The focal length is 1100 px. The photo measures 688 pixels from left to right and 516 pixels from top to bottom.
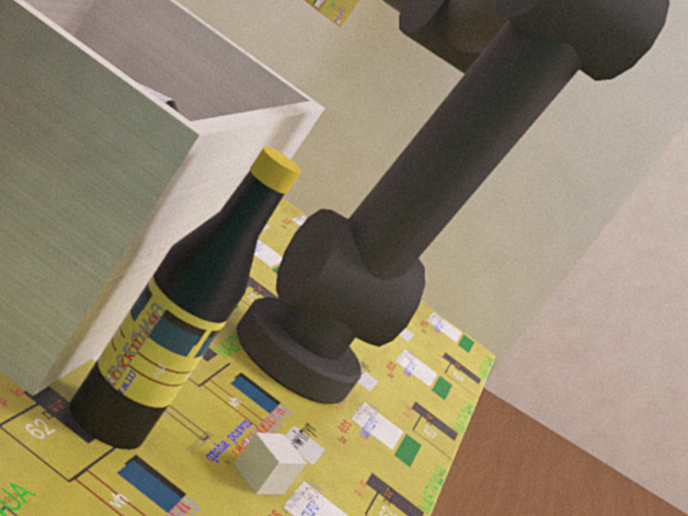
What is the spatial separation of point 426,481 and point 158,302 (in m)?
0.41

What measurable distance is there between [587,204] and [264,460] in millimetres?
814

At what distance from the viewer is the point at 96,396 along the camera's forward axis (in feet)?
2.49

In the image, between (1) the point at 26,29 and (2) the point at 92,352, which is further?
(2) the point at 92,352

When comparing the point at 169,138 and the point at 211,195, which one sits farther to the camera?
the point at 211,195

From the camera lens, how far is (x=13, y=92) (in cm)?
72.5

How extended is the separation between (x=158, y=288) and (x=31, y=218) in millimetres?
97

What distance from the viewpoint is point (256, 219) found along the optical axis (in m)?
0.73

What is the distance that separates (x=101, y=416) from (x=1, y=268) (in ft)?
0.40

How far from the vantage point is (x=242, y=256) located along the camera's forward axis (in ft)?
2.42

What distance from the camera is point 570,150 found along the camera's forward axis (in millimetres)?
1500

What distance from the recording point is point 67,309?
0.74m

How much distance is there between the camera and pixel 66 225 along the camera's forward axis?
734mm

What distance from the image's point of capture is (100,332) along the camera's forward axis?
82.3 cm

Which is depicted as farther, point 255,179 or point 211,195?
point 211,195

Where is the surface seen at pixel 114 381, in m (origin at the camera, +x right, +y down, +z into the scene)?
(-0.156, 0.084, 0.753)

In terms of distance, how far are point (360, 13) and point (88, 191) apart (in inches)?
34.81

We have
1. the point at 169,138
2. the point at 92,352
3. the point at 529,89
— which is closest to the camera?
the point at 169,138

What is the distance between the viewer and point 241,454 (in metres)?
0.84

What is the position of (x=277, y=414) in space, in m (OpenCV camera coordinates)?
(-0.058, 0.138, 0.971)

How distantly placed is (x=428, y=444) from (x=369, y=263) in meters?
0.23

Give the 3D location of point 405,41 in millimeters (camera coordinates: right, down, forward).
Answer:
(86, -300, 1529)

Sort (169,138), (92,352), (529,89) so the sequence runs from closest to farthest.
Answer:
1. (169,138)
2. (92,352)
3. (529,89)
